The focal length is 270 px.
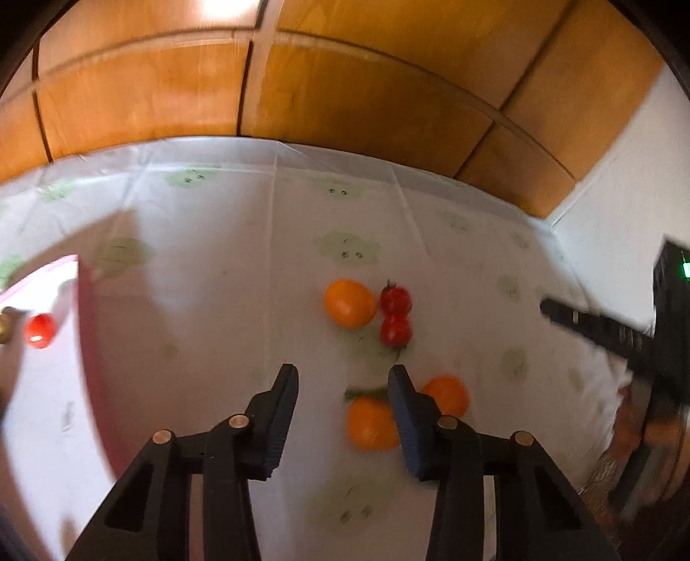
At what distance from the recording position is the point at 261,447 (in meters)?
0.071

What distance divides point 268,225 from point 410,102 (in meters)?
0.289

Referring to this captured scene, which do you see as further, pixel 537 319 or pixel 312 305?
pixel 537 319

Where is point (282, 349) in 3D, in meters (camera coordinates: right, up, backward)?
(-0.043, -0.035, -0.184)

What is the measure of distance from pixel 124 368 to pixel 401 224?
0.311 meters

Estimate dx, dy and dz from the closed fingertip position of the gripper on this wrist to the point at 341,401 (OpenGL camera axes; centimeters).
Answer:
(0.0, -3.7, -4.8)

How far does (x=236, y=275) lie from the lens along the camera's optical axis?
0.200 m

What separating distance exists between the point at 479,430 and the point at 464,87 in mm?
455

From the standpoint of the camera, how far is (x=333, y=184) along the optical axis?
0.299 meters

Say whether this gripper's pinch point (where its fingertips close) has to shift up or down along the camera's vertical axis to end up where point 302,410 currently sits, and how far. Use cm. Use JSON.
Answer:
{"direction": "down", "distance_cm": 3.9}

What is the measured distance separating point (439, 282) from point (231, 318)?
0.211 meters

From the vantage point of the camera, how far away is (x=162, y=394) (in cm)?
13.7

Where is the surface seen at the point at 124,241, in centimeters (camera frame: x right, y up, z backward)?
(-19.7, 5.3, -17.5)

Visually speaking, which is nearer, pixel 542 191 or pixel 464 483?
pixel 464 483

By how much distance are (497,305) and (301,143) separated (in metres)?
0.357

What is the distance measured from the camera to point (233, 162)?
267 millimetres

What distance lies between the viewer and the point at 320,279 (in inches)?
8.86

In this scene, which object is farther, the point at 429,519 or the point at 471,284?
the point at 471,284

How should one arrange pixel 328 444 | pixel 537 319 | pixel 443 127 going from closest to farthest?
pixel 328 444, pixel 537 319, pixel 443 127

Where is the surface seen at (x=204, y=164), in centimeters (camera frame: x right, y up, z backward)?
(-16.3, 16.0, -25.1)

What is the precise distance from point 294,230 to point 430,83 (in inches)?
11.97

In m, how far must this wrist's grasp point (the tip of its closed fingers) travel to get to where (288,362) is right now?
0.063

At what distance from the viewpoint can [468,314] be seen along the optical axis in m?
0.267

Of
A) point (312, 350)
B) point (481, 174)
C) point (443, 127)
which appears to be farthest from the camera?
point (481, 174)

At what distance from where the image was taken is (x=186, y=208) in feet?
0.701

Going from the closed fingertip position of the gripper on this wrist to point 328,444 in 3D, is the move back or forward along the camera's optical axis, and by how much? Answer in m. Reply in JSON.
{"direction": "forward", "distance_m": 0.029}

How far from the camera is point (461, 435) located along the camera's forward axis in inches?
2.69
